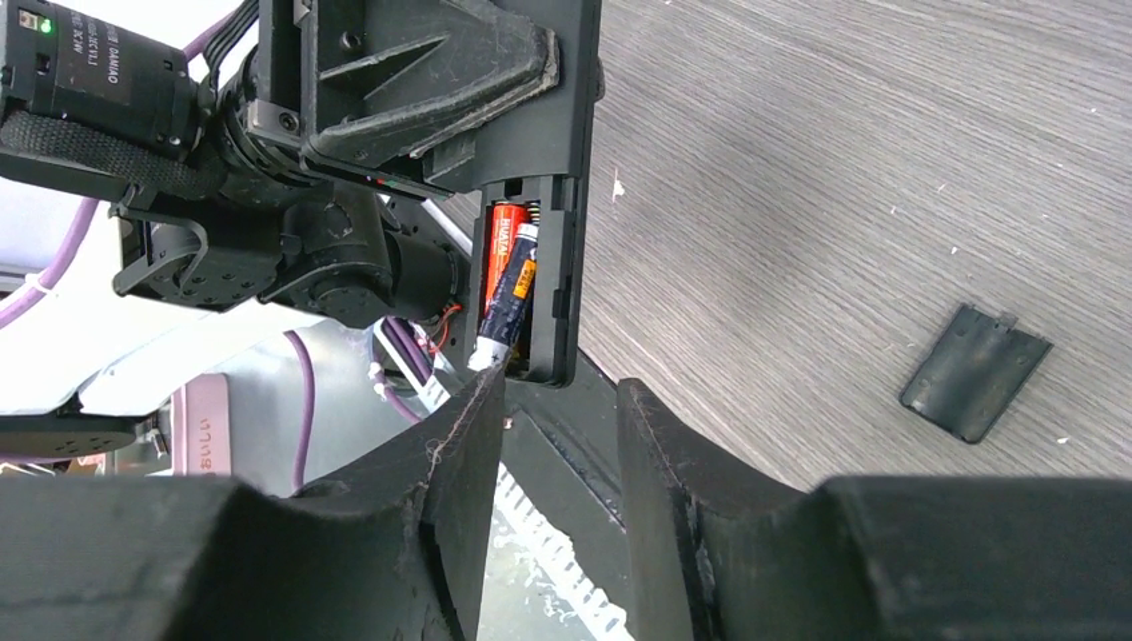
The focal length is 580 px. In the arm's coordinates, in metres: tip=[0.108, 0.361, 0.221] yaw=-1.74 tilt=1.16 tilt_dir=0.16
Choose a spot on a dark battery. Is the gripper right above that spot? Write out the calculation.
Dark battery: at (507, 307)
Going straight down, the gripper lands at: (576, 389)
Offset right in the image ~ -0.013 m
Offset up in the image ~ 0.021 m
Image right, in the arm's axes = (cos(yaw), sin(yaw)) = (cos(-1.74), sin(-1.74)) = (-0.168, -0.986)
Image up, in the arm's axes = (-sin(yaw), cos(yaw)) = (0.986, -0.168)
Move = offset right * image right + offset up * image up = -0.013 * (-0.168, -0.986) + 0.021 * (0.986, -0.168) = (0.023, 0.009) m
Target = tip + move = (0.108, 0.361) + (0.023, 0.009) = (0.131, 0.370) m
Distance to move = sqrt(0.023**2 + 0.009**2) = 0.025 m
Lined up (within 0.02 m)? 0.025 >= 0.02, so no
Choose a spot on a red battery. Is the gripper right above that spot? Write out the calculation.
Red battery: at (503, 230)
Going straight down, the gripper lands at: (576, 389)
Offset right in the image ~ -0.016 m
Offset up in the image ~ 0.044 m
Image right, in the arm's axes = (cos(yaw), sin(yaw)) = (cos(-1.74), sin(-1.74)) = (-0.168, -0.986)
Image up, in the arm's axes = (-sin(yaw), cos(yaw)) = (0.986, -0.168)
Move = offset right * image right + offset up * image up = -0.016 * (-0.168, -0.986) + 0.044 * (0.986, -0.168) = (0.046, 0.008) m
Target = tip + move = (0.108, 0.361) + (0.046, 0.008) = (0.154, 0.369) m
Distance to move = sqrt(0.046**2 + 0.008**2) = 0.047 m
Lined up (within 0.02 m)? 0.047 >= 0.02, so no
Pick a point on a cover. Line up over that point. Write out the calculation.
Cover: at (975, 370)
Going straight down, the gripper lands at: (576, 389)
Offset right in the image ~ 0.090 m
Offset up in the image ~ 0.015 m
Image right, in the arm's axes = (cos(yaw), sin(yaw)) = (cos(-1.74), sin(-1.74)) = (-0.168, -0.986)
Image up, in the arm's axes = (-sin(yaw), cos(yaw)) = (0.986, -0.168)
Move = offset right * image right + offset up * image up = 0.090 * (-0.168, -0.986) + 0.015 * (0.986, -0.168) = (0.000, -0.091) m
Target = tip + move = (0.108, 0.361) + (0.000, -0.091) = (0.108, 0.270) m
Distance to move = sqrt(0.000**2 + (-0.091)**2) = 0.091 m
Lined up already (within 0.02 m)? 0.091 >= 0.02, so no
